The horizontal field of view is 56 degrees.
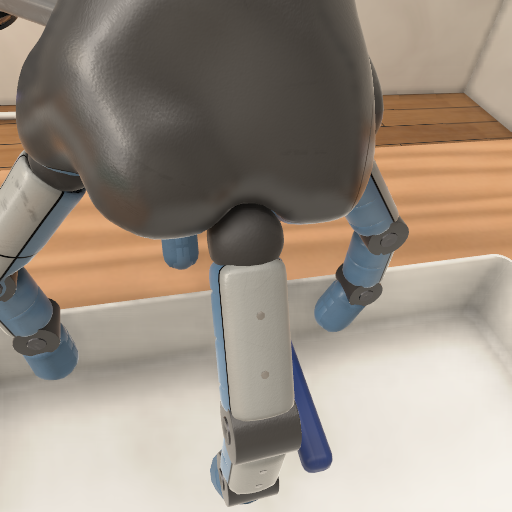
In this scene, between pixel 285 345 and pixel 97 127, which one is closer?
pixel 97 127

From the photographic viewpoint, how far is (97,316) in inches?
9.10

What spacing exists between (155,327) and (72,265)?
0.103 metres

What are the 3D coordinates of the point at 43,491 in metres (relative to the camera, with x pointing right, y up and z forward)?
(-0.095, -0.105, 0.215)

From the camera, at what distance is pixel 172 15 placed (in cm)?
9.2

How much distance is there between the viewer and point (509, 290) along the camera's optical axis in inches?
11.41

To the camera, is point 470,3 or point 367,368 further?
point 470,3

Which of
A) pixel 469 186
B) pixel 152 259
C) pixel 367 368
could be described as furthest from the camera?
pixel 469 186

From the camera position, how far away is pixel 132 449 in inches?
9.15

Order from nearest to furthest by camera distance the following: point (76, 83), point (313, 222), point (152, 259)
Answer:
1. point (76, 83)
2. point (313, 222)
3. point (152, 259)

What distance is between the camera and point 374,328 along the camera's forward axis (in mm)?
302

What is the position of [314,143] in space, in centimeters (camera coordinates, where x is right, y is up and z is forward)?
(1.3, 2.4, 10.5)

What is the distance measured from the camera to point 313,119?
10.2 centimetres

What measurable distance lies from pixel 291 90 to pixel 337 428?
0.201 m

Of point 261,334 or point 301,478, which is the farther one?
point 301,478

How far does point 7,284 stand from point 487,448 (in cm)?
24.3

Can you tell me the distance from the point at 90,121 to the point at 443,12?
239.1 cm

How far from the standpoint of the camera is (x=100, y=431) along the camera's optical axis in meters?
0.237

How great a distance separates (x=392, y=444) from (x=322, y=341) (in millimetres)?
69

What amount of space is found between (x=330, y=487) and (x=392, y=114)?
215.2cm

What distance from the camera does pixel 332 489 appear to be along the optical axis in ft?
0.753

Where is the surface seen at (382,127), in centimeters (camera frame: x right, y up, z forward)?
(54.2, 55.0, 206.6)

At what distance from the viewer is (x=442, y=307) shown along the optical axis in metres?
0.313
